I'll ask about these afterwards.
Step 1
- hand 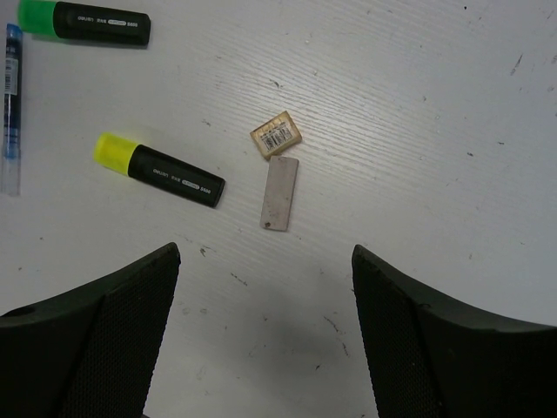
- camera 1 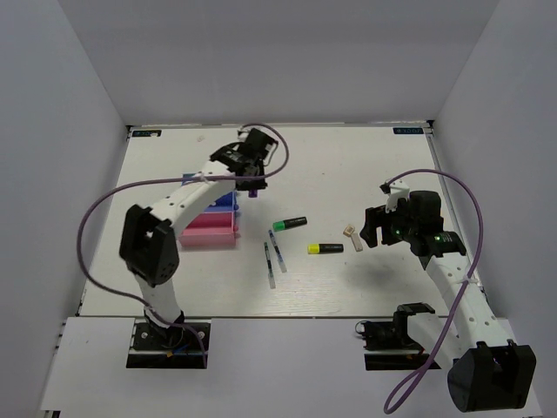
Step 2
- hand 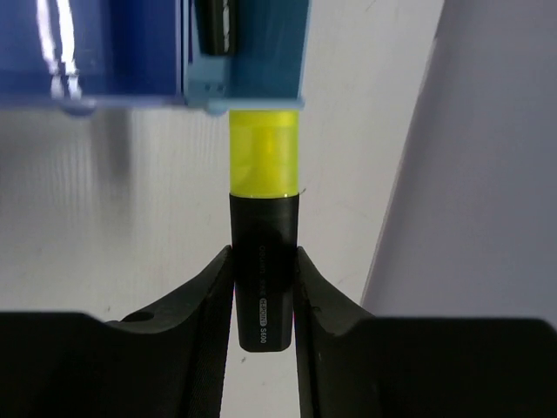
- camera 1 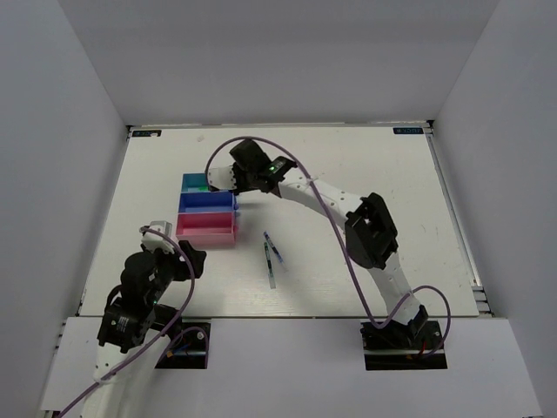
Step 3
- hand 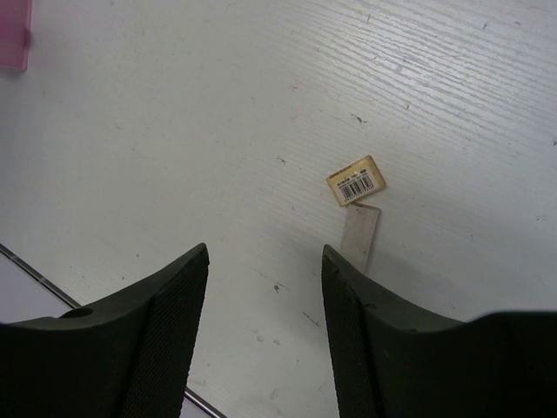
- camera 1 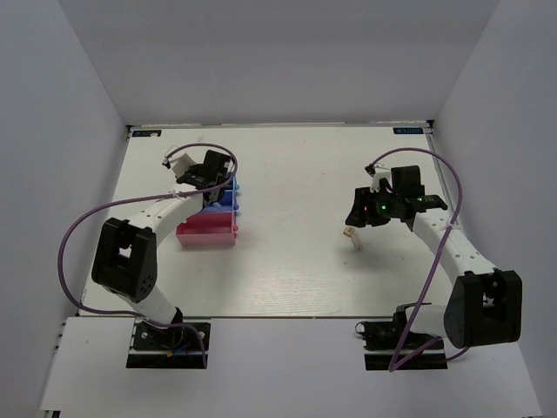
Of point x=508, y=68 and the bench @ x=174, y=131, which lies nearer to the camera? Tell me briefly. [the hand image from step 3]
Point x=508, y=68.

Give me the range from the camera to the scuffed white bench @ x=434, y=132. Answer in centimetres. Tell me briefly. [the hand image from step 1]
Roughly 24.6 cm from the viewpoint.

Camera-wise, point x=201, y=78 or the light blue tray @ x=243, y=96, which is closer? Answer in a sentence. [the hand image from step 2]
The light blue tray @ x=243, y=96 is closest.

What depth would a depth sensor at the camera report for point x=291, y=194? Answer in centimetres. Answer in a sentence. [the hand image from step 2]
Point x=291, y=194 sits about 13.2 cm away.

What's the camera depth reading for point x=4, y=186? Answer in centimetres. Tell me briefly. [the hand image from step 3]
About 39.4 cm from the camera.

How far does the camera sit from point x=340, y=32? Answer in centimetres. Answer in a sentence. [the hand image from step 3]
I'd say 22.0 cm.

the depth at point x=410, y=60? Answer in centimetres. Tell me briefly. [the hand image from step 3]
Close to 20.8 cm.

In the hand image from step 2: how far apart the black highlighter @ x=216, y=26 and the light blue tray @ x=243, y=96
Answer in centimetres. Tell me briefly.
Best guess: 6.1 cm.

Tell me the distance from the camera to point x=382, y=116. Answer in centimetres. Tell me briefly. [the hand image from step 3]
About 22.0 cm from the camera.

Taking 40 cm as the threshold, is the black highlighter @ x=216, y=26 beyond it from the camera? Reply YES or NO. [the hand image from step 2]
NO.

